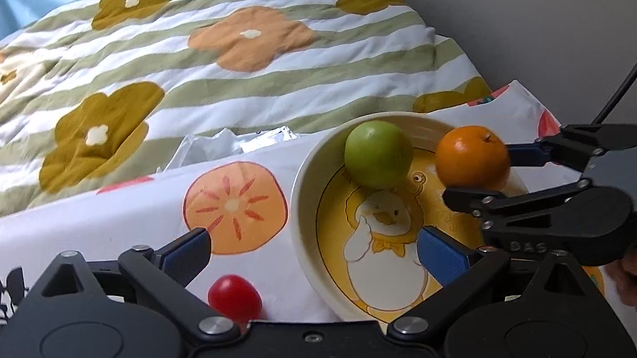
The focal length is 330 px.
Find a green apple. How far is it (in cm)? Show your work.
Position in the image: (378, 153)
Edge pixels: (372, 190), (384, 121)
Size in pixels = √((384 − 372)² + (190 − 121)²) = 70 px
Physical size ≈ 5.5 cm
Depth = focal length × physical size ÷ size in pixels = 330 × 5.5 ÷ 70 = 25.9 cm
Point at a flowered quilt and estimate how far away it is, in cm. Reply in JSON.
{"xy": [231, 48], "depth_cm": 69.1}
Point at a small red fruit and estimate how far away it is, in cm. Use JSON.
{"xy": [234, 298], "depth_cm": 18.9}
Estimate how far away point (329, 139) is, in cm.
25.8
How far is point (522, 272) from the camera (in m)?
0.08
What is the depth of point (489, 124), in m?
0.34
